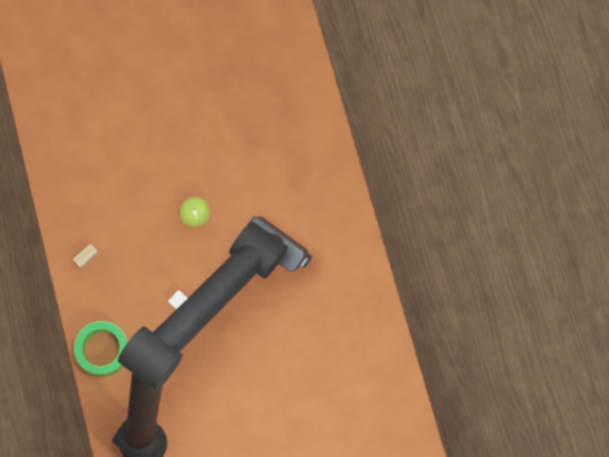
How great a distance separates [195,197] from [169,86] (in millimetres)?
266

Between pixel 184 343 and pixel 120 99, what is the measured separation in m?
0.858

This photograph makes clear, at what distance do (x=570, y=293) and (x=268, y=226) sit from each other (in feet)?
4.267

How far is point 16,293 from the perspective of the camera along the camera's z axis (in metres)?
3.567

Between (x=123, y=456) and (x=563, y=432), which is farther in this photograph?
(x=563, y=432)

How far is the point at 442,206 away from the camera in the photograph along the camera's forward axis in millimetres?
3641

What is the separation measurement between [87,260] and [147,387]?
62.4 centimetres

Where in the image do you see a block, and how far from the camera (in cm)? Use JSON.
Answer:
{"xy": [86, 256], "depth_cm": 280.8}

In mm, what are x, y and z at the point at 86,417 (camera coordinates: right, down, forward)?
(-439, 380, 2757)

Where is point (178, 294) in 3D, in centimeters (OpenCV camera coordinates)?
(-25.6, 13.4, 278.7)

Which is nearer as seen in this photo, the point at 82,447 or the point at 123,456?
the point at 123,456

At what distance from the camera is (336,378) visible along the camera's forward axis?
2.784 meters

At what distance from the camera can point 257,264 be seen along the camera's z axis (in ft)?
7.755

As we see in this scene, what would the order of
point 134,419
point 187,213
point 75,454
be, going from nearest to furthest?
point 134,419, point 187,213, point 75,454

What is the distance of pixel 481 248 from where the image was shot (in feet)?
11.863

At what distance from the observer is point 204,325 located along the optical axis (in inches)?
89.02

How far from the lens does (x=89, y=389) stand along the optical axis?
2771 mm

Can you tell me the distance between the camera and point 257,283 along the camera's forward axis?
9.277 feet
